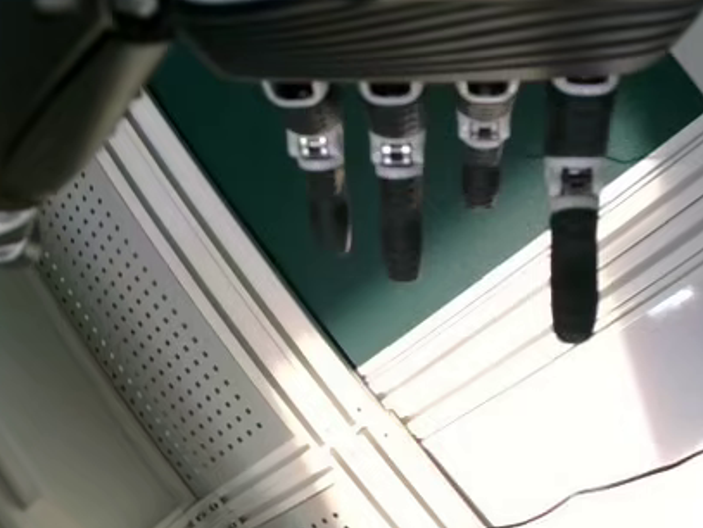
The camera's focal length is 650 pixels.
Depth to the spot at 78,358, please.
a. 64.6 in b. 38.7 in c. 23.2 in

b

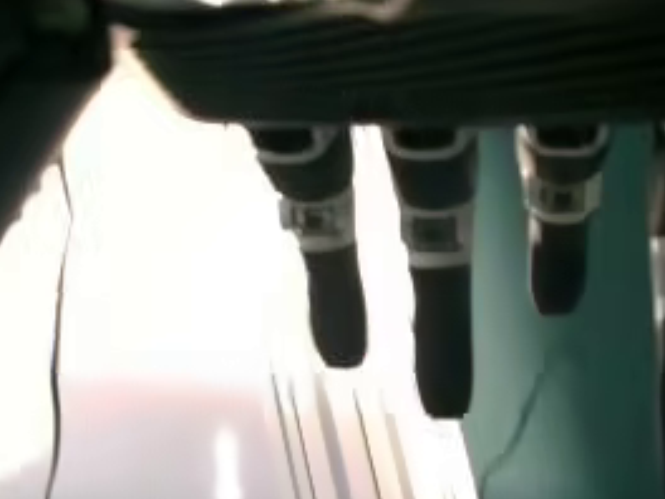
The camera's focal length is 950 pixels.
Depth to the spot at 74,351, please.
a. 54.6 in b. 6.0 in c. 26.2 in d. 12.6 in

c

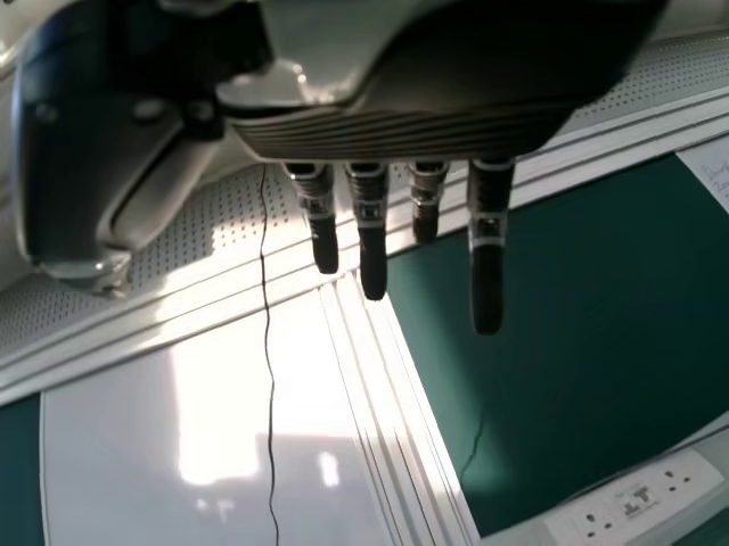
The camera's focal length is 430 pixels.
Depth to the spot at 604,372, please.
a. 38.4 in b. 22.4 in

b

